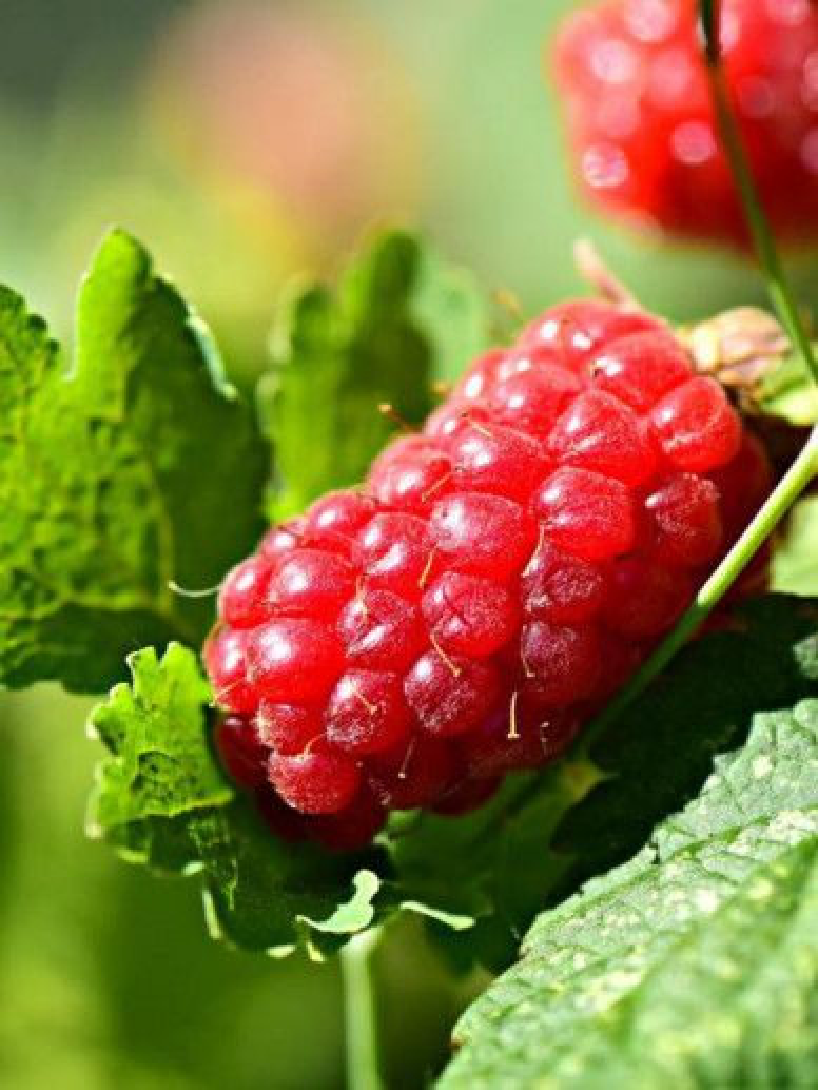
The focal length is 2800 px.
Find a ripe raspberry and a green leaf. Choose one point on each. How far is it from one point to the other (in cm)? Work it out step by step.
Ripe raspberry: pixel (479, 580), depth ≈ 12.3 cm
Green leaf: pixel (207, 816), depth ≈ 12.8 cm
Gap in the image plane ≈ 1.6 cm
Depth gap = 12.8 − 12.3 = 0.5 cm
Straight-line distance = √(gap in the image plane² + depth gap²) = √(1.6² + 0.5²) = 1.7 cm
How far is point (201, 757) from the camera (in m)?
0.13
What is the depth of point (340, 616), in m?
0.12
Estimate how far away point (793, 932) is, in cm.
11.0
